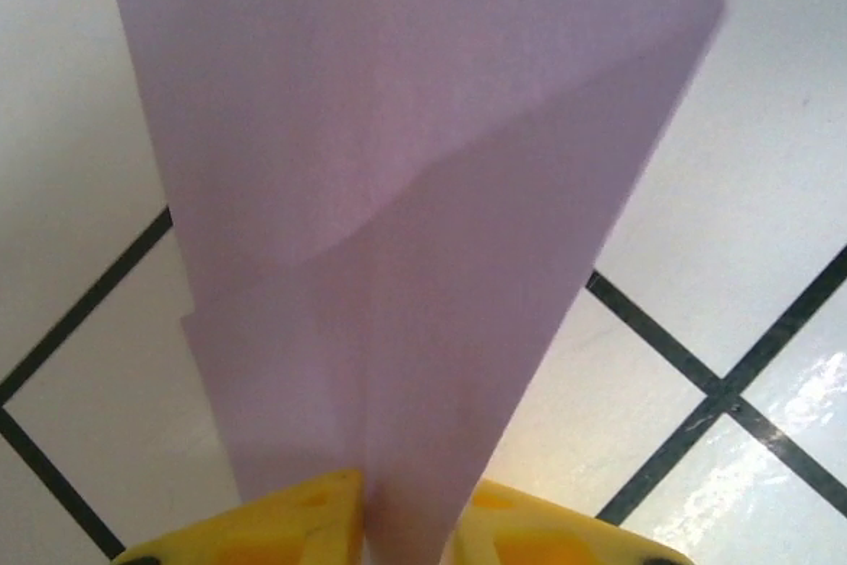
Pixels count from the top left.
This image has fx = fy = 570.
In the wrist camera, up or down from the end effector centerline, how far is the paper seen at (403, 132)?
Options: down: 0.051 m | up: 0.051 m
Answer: up: 0.051 m
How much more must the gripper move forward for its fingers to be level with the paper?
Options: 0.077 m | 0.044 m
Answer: 0.044 m
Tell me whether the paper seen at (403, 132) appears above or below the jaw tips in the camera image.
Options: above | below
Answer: above
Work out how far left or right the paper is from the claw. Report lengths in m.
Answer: Right: 0.001 m
